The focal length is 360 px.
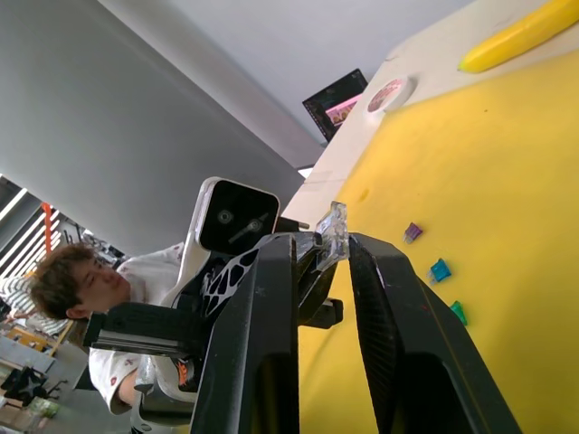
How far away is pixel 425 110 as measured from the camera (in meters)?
0.484

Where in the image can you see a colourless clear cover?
(333, 228)

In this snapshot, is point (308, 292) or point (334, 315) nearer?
point (308, 292)

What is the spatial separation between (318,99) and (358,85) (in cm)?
19.9

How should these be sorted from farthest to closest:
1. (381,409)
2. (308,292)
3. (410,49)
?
(410,49), (308,292), (381,409)

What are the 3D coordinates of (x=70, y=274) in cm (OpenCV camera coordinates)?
(-57.3, 15.6, 91.8)

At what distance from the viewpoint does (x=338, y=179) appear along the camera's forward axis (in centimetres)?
60.7

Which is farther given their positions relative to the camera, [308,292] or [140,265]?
[140,265]

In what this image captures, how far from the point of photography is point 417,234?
338mm

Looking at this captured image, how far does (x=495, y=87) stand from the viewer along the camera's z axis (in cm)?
38.9

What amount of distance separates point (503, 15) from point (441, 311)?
0.598 metres

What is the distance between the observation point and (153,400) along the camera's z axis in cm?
24.7

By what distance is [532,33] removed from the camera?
1.327 ft

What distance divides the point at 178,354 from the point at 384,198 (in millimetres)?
334

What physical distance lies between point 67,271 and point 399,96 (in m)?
0.897

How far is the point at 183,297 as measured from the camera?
0.178 m

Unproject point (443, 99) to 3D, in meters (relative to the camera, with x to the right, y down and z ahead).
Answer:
(0.201, -0.152, 0.464)

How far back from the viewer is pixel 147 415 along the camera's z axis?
9.88 inches
